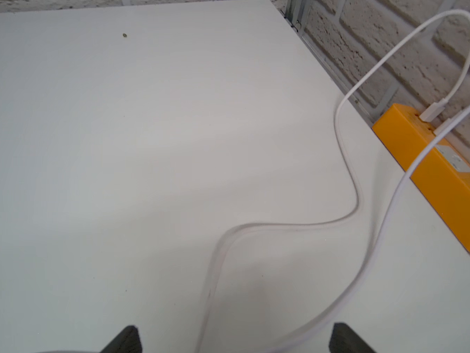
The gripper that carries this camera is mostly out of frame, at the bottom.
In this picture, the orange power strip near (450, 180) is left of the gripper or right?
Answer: right
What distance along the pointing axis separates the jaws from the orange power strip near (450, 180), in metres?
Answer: 0.141
